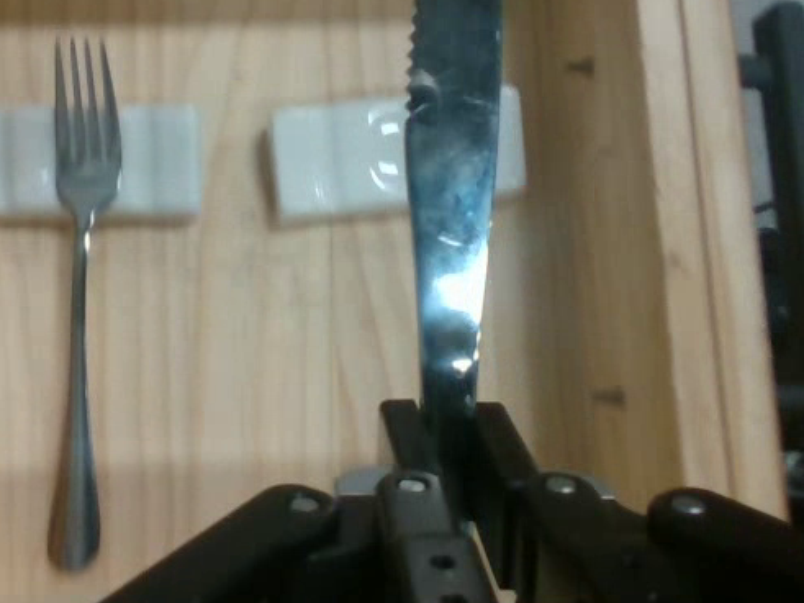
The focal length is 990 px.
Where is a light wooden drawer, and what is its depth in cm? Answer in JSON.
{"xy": [252, 341], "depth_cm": 42.1}
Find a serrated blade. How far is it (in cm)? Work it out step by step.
Position in the image: (456, 41)
Edges: (409, 174), (494, 179)
Apparent size = √((494 - 409)² + (179 - 174)²) = 85 px
Real size ≈ 1.4 cm
Distance from the camera = focal length · real size / apparent size = 990 · 1.4 / 85 = 16.3 cm
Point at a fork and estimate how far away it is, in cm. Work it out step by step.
Position in the image: (85, 131)
Edges: (82, 567), (88, 43)
Apparent size = √((88 - 82)² + (567 - 43)²) = 524 px
Real size ≈ 22.3 cm
Distance from the camera = focal length · real size / apparent size = 990 · 22.3 / 524 = 42.1 cm
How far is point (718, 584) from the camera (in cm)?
12.4
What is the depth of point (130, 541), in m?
0.404
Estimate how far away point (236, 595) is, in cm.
11.6
